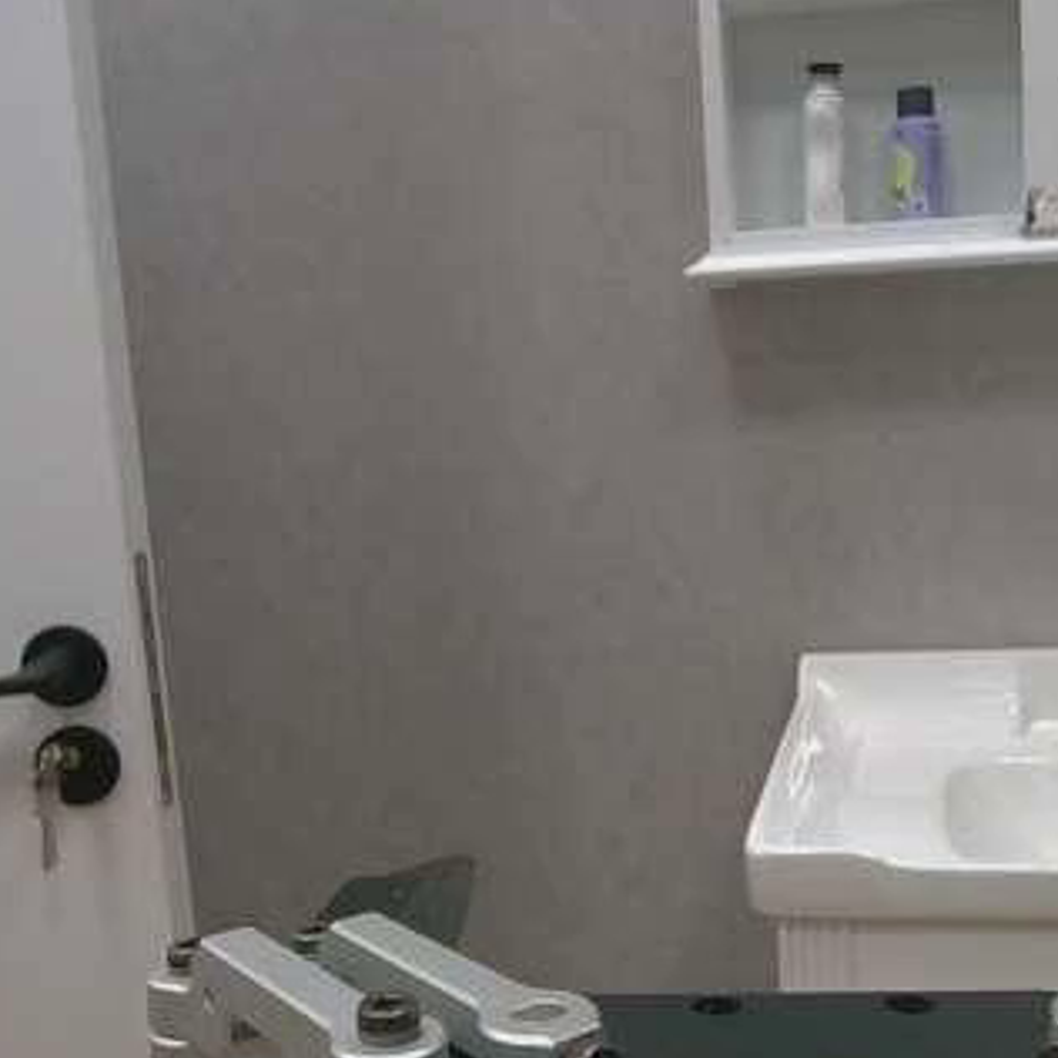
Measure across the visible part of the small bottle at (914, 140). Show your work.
Physical span ~ 11.3 cm
Opposite edges: (912, 88), (918, 215)
Span in pixels = sqrt((918 - 912)**2 + (215 - 88)**2) = 127 px
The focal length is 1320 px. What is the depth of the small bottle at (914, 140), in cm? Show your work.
Depth = focal length * physical span / span in pixels = 1320 * 11.3 / 127 = 117.4 cm
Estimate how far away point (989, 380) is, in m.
1.227
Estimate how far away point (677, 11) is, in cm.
121.5
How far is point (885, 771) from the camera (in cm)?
113.4
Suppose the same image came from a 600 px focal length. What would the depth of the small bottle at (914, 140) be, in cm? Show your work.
Depth = focal length * physical span / span in pixels = 600 * 11.3 / 127 = 53.4 cm
